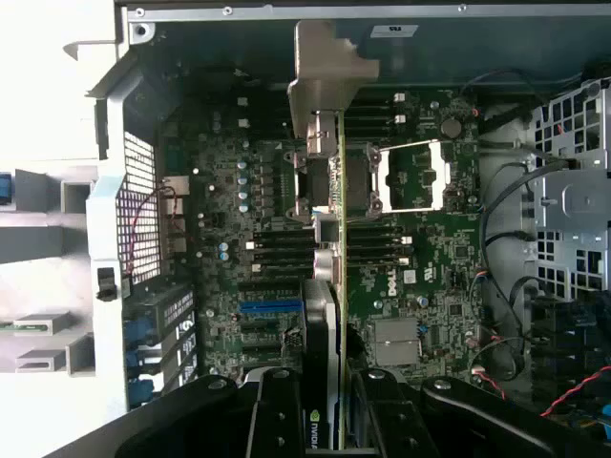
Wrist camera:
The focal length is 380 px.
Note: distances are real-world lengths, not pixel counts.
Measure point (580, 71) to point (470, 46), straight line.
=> approx. 14.4 cm
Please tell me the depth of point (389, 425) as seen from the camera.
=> approx. 8.0 cm
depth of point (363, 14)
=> approx. 22.0 cm
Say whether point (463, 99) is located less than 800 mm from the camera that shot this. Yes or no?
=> yes
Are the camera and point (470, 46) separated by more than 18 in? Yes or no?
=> no
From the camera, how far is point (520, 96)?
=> approx. 37.4 cm
